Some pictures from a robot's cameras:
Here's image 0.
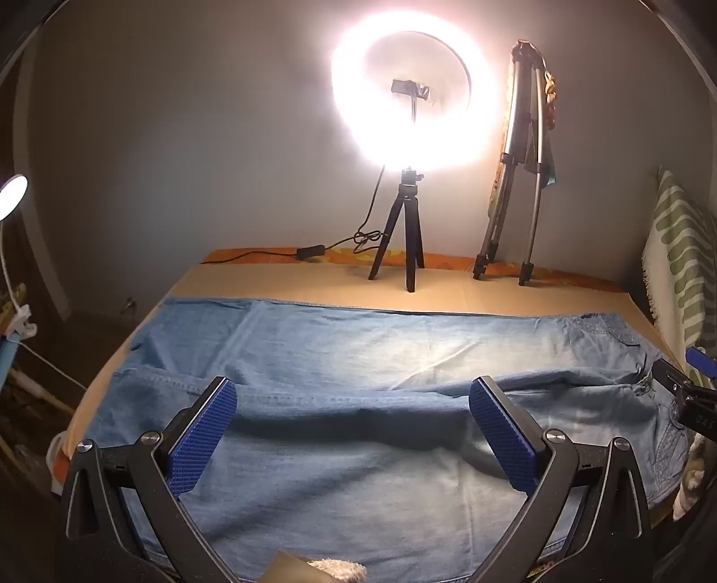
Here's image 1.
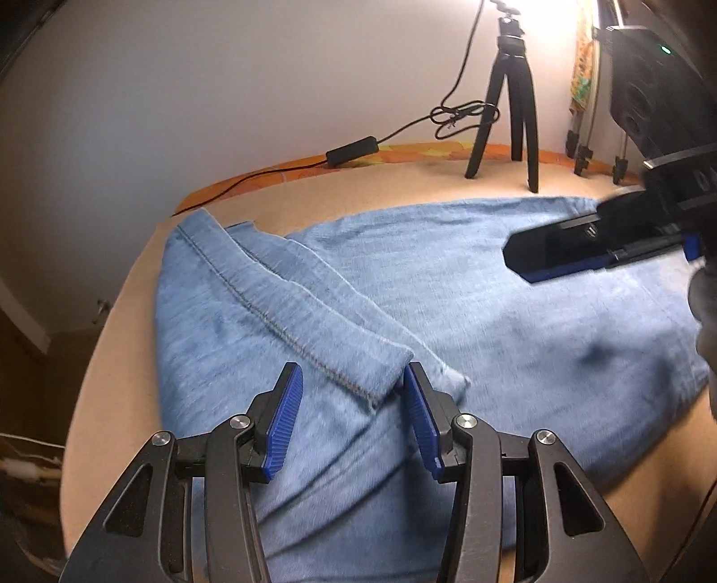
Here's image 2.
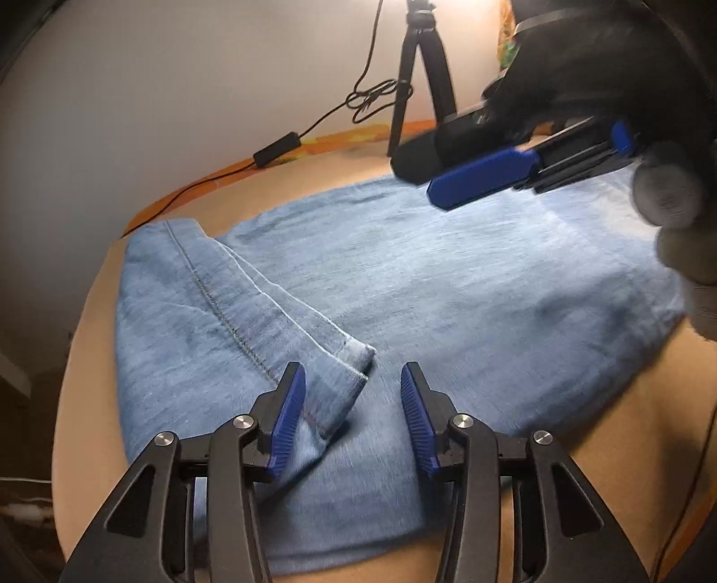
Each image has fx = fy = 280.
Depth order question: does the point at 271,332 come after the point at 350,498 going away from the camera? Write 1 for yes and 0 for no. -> 1
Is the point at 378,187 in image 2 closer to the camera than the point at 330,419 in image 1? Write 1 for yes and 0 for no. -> 0
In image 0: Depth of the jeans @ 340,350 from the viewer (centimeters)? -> 35.6 centimetres
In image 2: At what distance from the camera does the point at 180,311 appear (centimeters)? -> 15.5 centimetres
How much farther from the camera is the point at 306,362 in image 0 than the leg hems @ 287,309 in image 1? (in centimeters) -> 17.3 centimetres
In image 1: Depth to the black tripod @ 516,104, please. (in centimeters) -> 26.1 centimetres
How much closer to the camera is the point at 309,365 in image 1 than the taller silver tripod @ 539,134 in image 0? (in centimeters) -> 22.5 centimetres
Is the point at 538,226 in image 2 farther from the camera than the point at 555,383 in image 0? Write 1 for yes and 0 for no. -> 0
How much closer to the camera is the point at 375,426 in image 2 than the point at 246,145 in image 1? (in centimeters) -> 26.3 centimetres
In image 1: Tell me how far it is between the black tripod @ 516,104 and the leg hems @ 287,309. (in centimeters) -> 39.1 centimetres
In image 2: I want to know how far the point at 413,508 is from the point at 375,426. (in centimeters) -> 4.2 centimetres
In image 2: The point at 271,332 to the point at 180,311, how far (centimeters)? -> 7.1 centimetres
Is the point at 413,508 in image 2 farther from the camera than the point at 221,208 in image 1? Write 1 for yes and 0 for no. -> 0
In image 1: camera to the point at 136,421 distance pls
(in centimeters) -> 13.0 centimetres
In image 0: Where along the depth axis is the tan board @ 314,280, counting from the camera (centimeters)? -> 50.9 centimetres
